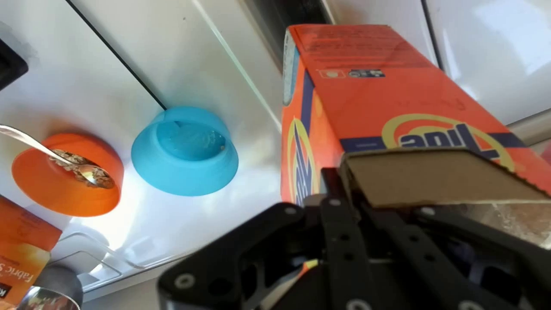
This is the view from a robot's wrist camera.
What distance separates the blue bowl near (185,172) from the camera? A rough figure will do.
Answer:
42 cm.
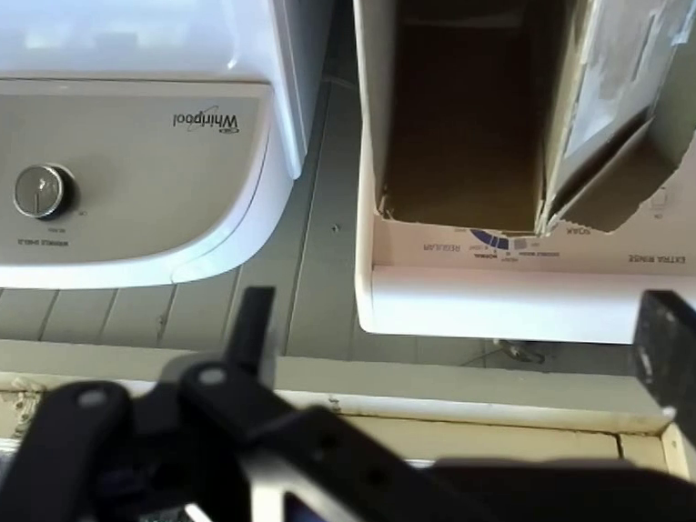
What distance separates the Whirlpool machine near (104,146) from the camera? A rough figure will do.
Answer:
62 cm.
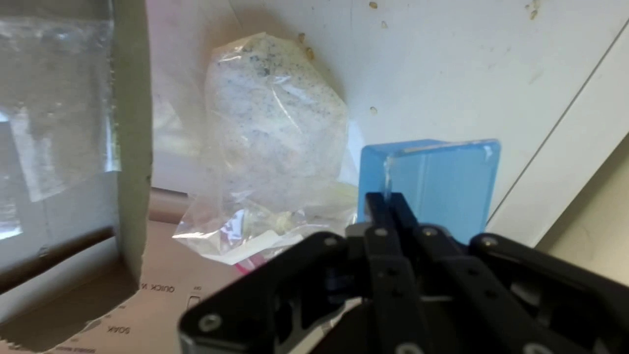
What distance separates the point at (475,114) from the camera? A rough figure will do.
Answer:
37 cm.
